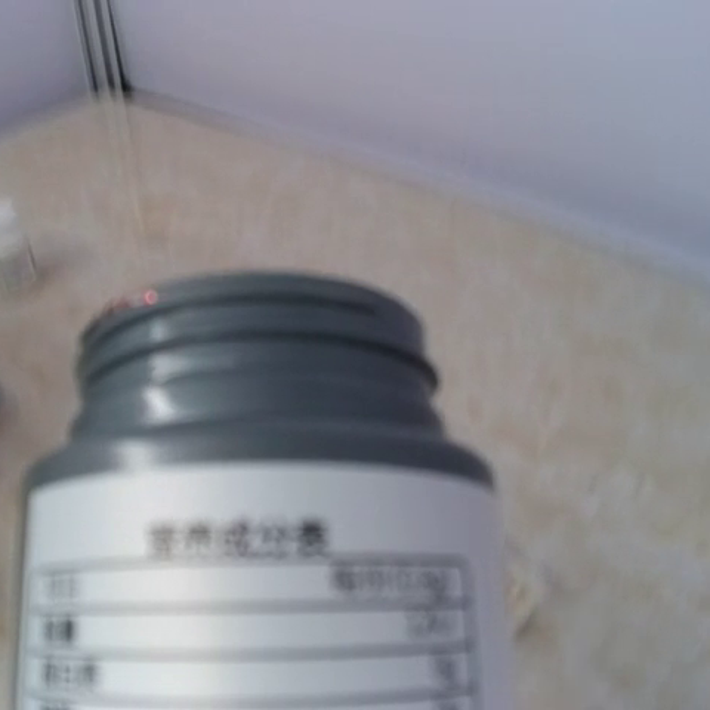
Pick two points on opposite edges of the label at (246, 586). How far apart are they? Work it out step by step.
Real size: about 4.3 cm
Edges: (24, 586), (502, 586)
Size in the image = 502 - 24 = 478 px
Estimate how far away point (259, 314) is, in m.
0.07
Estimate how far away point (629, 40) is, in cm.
45.5
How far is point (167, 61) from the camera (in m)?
0.83
